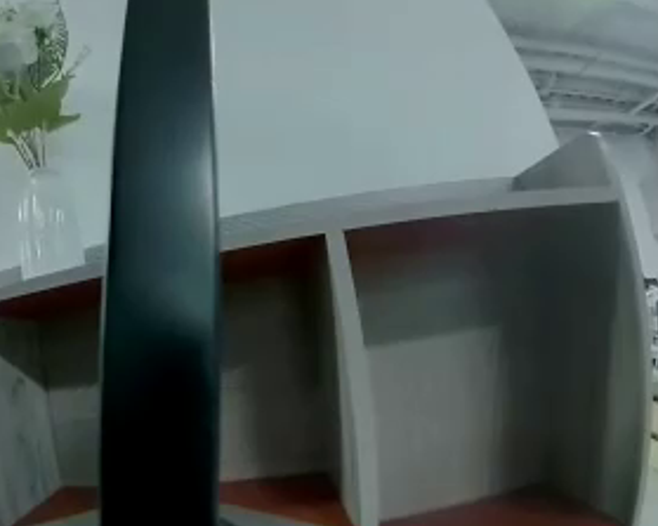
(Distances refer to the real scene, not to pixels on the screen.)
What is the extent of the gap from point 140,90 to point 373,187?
35.3 cm

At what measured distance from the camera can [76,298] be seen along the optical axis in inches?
9.85

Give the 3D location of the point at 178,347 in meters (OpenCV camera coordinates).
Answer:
(-0.024, 0.014, 0.055)

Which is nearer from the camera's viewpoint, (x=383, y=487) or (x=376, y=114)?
(x=383, y=487)

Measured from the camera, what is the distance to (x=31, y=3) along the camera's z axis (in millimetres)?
217

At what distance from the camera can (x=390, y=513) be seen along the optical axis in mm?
353

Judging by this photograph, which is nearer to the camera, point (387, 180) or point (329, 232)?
point (329, 232)

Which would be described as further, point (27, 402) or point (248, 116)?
point (248, 116)

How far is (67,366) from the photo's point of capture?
0.975 feet

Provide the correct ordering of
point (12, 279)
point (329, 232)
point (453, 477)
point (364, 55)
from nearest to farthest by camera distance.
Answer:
point (329, 232) < point (12, 279) < point (453, 477) < point (364, 55)

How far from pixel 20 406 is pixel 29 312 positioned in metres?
0.100

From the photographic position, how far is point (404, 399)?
37.2cm

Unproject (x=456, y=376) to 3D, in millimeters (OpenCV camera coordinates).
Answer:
(138, 113, 388)

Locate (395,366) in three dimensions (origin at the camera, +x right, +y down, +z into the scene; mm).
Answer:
(70, 102, 375)

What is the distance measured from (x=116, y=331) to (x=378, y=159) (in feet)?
1.283

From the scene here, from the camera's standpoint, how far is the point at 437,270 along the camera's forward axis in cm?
40.0

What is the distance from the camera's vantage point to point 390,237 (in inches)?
11.48

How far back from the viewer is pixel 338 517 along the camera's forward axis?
0.252 metres

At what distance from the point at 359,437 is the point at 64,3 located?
25.92 inches

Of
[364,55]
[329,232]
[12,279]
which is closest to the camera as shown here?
[329,232]

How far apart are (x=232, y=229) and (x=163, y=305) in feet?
1.011

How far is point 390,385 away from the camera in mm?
371

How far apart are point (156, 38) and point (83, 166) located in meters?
0.371
